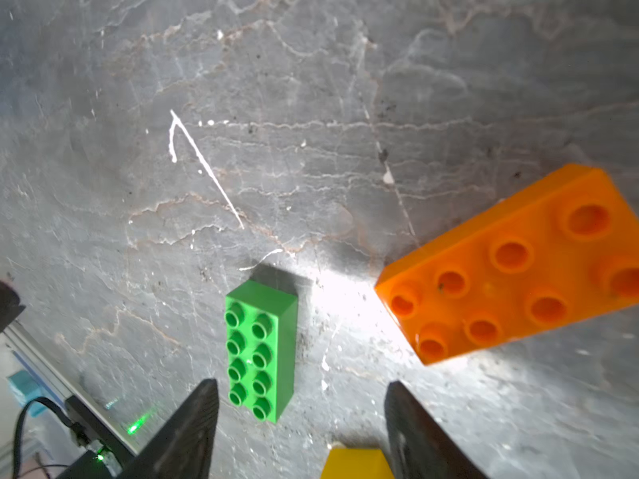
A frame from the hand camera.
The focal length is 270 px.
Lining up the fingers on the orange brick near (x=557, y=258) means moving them 6.5 cm right and 5.3 cm up.
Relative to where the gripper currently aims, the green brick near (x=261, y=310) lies 2.2 cm left and 0.5 cm up.
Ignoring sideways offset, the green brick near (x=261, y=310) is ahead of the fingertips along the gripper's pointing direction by 3.5 cm.
